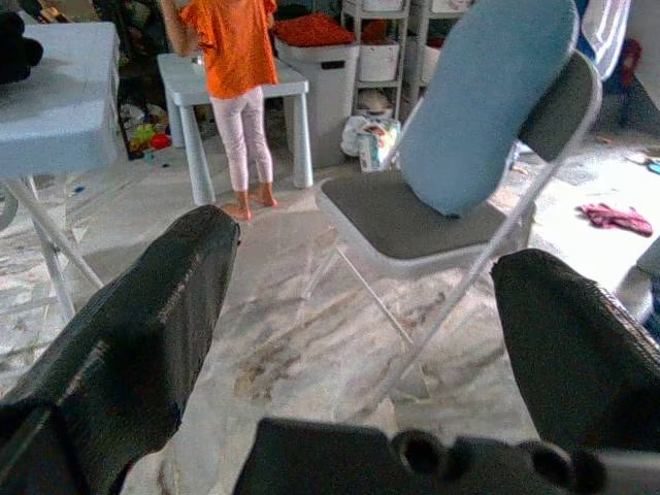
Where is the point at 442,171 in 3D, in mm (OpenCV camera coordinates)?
(234, -149, 856)

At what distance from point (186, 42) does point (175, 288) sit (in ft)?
4.273

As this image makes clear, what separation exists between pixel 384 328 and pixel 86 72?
0.884 meters

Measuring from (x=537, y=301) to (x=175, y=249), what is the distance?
7.1 centimetres

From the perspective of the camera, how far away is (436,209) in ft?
2.888

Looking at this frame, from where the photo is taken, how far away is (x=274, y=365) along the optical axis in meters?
1.048

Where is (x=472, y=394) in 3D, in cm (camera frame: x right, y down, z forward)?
(34.4, 35.7, 99.7)

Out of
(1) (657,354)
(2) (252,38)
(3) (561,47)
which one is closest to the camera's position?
(1) (657,354)

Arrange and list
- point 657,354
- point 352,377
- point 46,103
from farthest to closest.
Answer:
point 352,377 → point 46,103 → point 657,354

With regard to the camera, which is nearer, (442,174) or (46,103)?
(46,103)

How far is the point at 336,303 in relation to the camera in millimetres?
1220

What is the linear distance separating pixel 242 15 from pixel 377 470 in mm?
1388

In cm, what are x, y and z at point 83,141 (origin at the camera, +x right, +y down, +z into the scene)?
(-24.7, -10.4, 42.1)

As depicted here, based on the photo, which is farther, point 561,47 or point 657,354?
point 561,47

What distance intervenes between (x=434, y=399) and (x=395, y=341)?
18.4 centimetres

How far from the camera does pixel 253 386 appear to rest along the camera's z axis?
3.281 ft

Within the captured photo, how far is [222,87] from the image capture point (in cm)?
128.9

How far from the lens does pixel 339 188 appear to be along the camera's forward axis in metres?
0.959

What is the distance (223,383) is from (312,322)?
28.6 cm

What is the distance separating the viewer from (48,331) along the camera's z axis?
111.0 centimetres

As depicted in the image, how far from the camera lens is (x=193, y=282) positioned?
71mm

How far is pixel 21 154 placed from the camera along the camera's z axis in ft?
1.330

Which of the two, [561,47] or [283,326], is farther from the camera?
[283,326]
